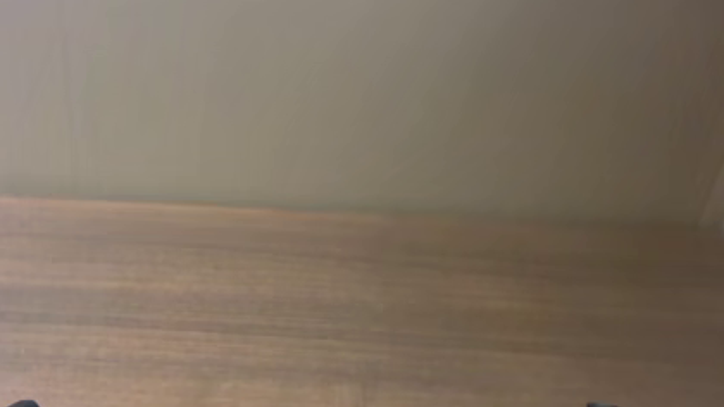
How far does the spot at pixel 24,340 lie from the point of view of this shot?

Looks like 37.5 cm.

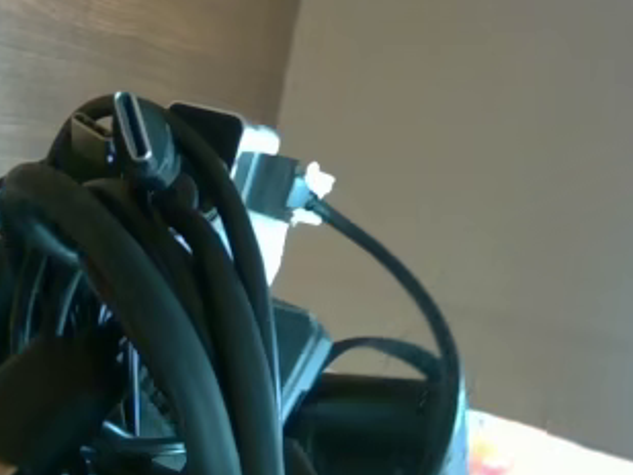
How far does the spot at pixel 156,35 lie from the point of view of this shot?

Looks like 53.8 cm.

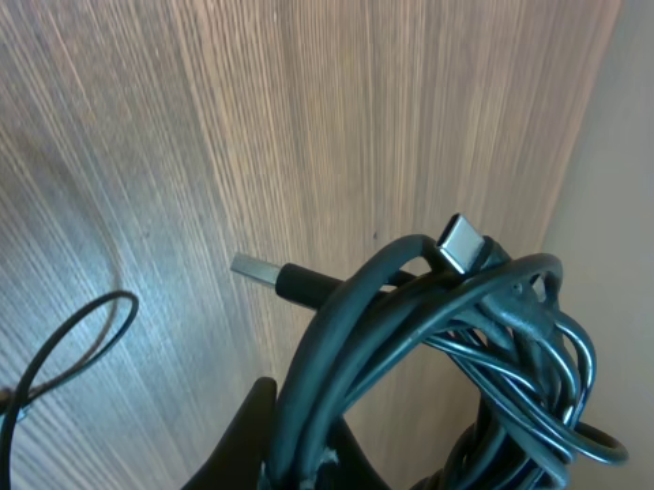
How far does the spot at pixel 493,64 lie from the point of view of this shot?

Looks like 33.0 cm.

